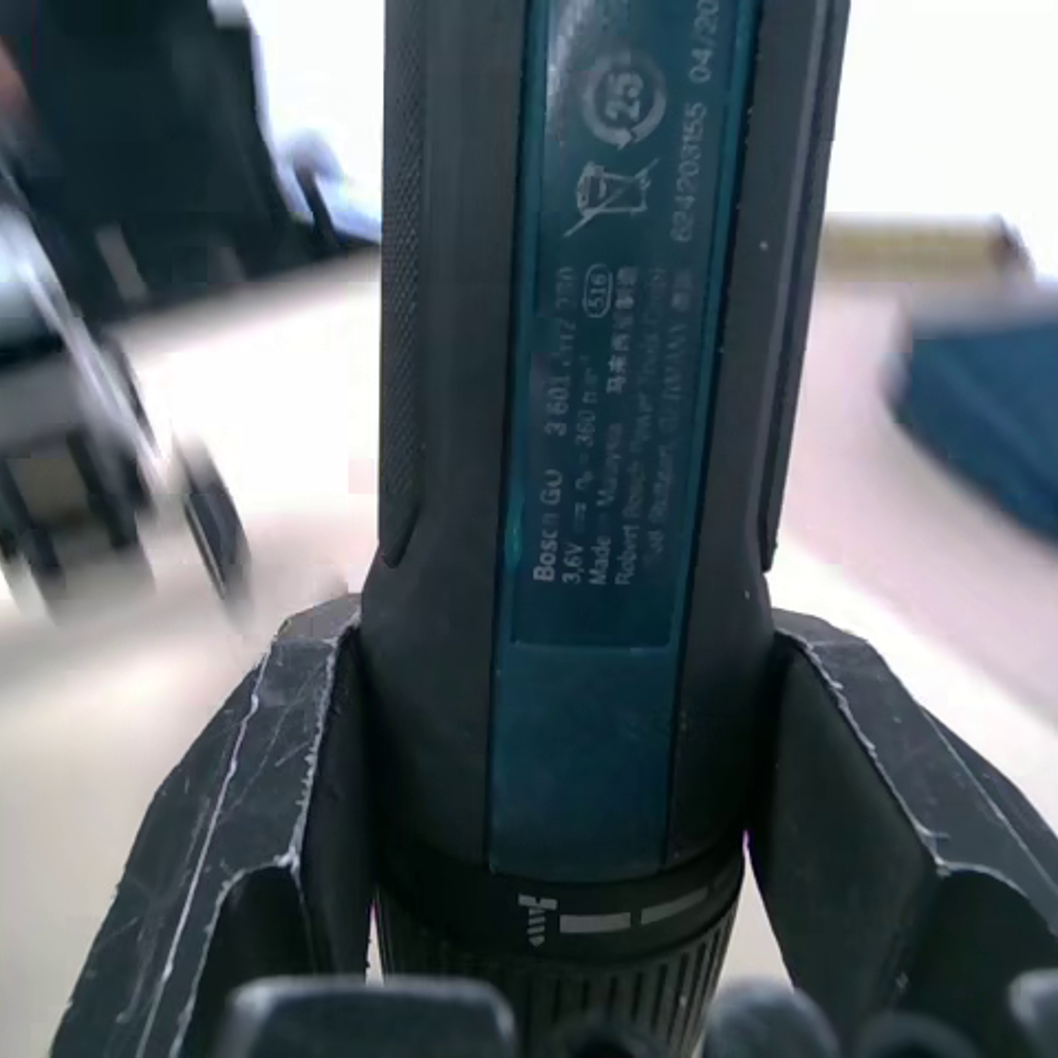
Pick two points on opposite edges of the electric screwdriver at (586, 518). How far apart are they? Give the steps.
Real span ≈ 3.2 cm
Opposite edges: (379, 510), (774, 526)
Apparent span = √((774 − 379)² + (526 − 510)²) = 395 px
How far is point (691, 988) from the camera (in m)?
0.08
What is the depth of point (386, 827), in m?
0.08
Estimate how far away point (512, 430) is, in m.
0.06
